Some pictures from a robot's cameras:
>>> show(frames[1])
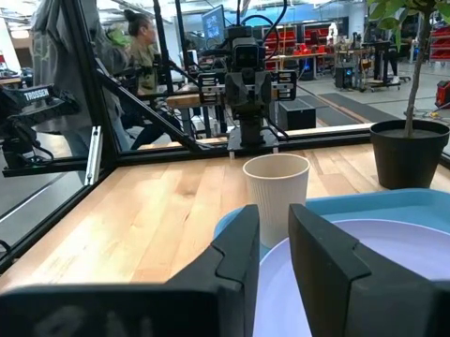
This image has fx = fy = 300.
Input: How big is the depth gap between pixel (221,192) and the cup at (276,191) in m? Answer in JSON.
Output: {"value_m": 0.235}
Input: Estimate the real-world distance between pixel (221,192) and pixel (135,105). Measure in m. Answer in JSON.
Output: {"value_m": 0.329}
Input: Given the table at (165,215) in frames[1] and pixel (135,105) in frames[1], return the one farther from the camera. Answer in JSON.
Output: {"value": "pixel (135,105) in frames[1]"}
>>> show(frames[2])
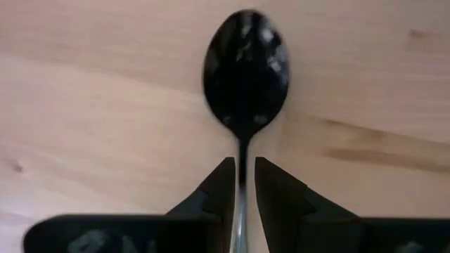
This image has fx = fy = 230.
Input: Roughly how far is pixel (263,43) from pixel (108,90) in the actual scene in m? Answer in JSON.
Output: {"value_m": 0.088}
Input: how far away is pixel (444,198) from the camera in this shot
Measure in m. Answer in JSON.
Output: {"value_m": 0.119}
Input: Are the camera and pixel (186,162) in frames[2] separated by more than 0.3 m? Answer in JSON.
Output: {"value": false}
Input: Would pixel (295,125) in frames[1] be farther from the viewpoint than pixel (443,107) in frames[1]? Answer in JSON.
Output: {"value": false}
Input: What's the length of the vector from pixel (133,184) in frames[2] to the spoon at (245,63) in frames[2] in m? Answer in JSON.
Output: {"value_m": 0.096}
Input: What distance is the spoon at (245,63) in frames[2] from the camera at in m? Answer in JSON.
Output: {"value_m": 0.103}
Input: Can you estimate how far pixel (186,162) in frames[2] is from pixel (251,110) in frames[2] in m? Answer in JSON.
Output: {"value_m": 0.050}
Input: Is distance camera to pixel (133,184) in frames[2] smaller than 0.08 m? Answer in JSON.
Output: {"value": false}
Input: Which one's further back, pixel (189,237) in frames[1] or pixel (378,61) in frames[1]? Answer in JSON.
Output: {"value": "pixel (378,61) in frames[1]"}
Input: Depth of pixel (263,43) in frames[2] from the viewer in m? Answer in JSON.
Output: {"value_m": 0.102}
